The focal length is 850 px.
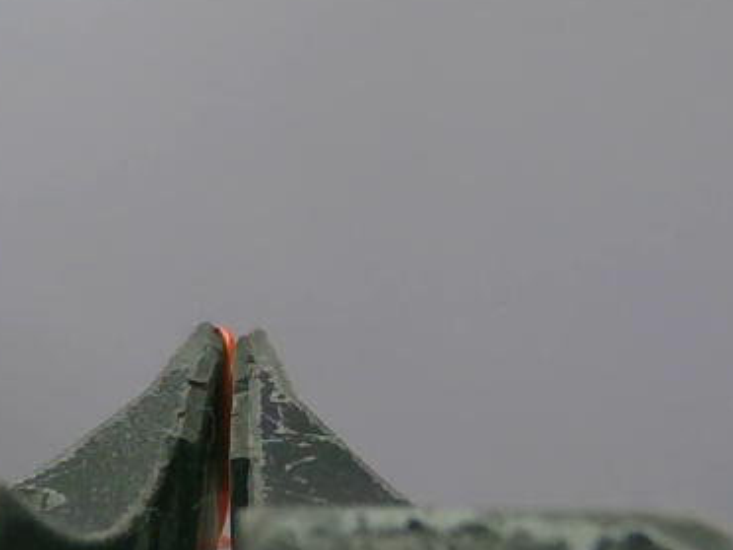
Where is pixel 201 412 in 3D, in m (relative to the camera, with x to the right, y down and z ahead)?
(-0.020, 0.017, 0.102)

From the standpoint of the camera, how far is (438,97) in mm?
703

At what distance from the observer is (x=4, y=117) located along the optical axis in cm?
59.6

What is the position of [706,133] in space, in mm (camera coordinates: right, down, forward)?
(299, -127, 789)

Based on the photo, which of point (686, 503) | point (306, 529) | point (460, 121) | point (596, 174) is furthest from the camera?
point (686, 503)

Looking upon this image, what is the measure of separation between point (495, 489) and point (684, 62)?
410mm

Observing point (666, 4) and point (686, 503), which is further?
point (686, 503)

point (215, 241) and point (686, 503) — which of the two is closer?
point (215, 241)

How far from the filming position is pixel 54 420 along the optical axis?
2.117ft

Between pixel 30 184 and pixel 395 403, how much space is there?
0.348 metres

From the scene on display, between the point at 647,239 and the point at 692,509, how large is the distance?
26.6 cm

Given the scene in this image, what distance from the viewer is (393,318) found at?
2.364ft

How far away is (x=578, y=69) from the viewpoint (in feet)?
2.427

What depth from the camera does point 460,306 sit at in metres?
0.738

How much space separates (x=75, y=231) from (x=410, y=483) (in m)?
0.355

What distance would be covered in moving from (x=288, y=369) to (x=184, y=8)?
296 millimetres

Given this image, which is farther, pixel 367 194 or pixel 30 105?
pixel 367 194

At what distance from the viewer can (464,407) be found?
2.476ft

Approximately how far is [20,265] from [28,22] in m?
0.180

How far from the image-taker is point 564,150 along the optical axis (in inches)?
29.43

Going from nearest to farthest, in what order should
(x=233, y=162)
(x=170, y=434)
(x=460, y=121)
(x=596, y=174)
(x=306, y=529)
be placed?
(x=306, y=529) < (x=170, y=434) < (x=233, y=162) < (x=460, y=121) < (x=596, y=174)

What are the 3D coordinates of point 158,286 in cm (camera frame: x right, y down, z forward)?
(-16.3, 0.9, 65.4)

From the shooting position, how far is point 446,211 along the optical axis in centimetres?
72.1
